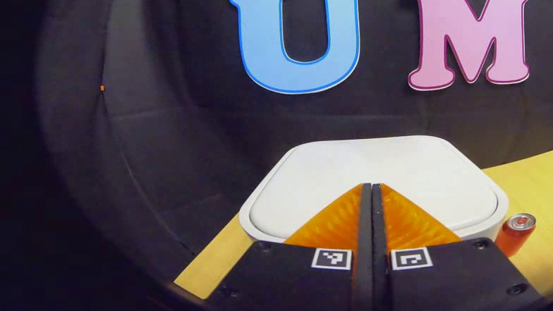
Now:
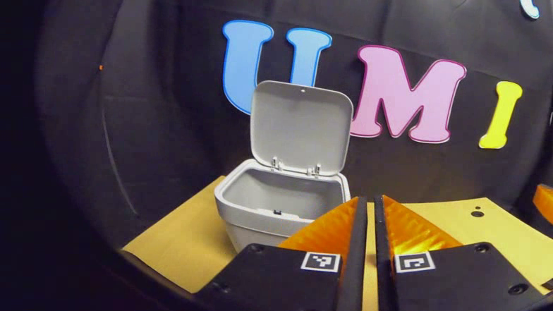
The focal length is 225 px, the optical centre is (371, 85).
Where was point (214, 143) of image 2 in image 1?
[247, 141]
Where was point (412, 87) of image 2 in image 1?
[477, 17]
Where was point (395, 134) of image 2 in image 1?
[471, 78]
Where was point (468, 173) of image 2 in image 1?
[549, 117]
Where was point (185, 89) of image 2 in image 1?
[201, 81]
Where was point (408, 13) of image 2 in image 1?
out of view
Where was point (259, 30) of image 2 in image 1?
out of view
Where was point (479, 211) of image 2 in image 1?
out of view
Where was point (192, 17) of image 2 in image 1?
out of view
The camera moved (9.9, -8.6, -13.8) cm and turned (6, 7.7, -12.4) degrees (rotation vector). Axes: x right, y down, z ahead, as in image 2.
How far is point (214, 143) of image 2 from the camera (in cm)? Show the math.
Match in image 1: (247, 141)
Lens distortion: too large to triangulate
Depth by eye: about 60.6 cm
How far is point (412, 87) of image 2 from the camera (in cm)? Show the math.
Match in image 1: (477, 17)
Lens distortion: too large to triangulate
Depth by eye: about 68.9 cm
